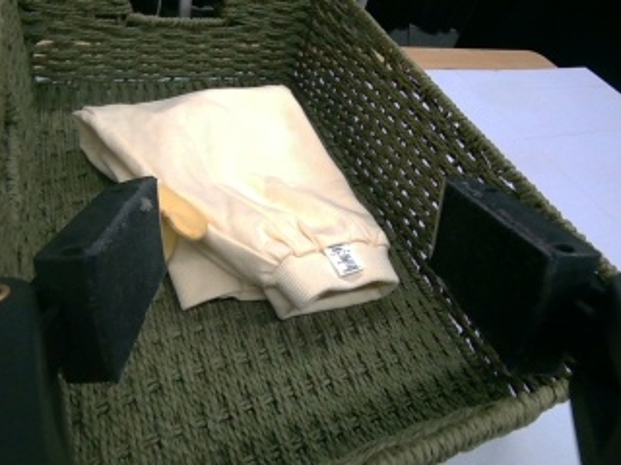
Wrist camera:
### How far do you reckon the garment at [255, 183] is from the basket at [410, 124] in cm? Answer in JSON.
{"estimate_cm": 11.8}

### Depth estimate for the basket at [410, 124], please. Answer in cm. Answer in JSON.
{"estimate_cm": 30.5}

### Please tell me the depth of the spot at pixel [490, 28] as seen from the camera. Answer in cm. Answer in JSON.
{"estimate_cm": 145.9}

